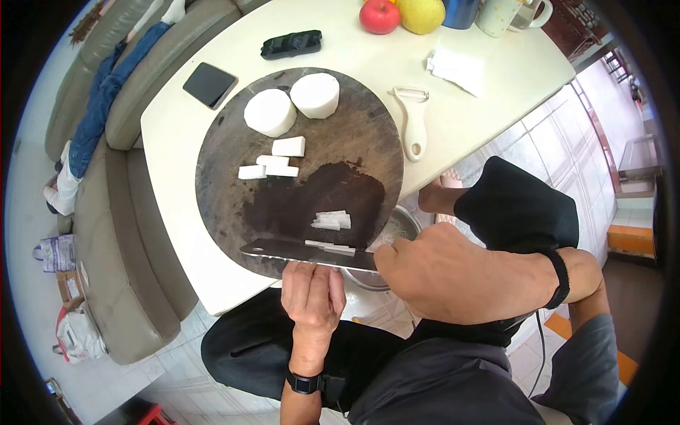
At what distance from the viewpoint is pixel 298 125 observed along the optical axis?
0.269 m

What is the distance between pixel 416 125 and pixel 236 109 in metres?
0.272

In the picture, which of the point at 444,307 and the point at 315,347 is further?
the point at 315,347

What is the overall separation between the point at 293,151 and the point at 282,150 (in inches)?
0.63

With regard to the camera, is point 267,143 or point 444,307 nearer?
point 444,307

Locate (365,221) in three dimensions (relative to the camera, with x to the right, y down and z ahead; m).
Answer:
(0.033, -0.004, 0.263)

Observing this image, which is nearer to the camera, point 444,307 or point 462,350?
point 444,307

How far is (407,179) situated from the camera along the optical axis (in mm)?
294

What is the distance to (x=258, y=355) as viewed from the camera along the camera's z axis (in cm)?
28.5

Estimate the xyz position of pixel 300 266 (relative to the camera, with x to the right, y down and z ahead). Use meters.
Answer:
(-0.042, 0.047, 0.238)

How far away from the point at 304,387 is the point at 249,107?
1.318 feet

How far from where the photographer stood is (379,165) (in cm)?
26.0

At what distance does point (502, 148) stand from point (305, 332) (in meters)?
0.943

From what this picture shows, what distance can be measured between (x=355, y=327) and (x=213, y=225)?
0.379 metres

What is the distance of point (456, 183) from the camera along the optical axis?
26.91 inches

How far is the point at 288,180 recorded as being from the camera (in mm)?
275

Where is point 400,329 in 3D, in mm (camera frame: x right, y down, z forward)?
(142, 244, 448)

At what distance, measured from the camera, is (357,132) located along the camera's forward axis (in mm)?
262

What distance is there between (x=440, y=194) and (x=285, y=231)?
39.3 centimetres

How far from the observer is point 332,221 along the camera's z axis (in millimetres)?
260

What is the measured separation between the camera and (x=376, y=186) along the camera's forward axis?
26.0 cm
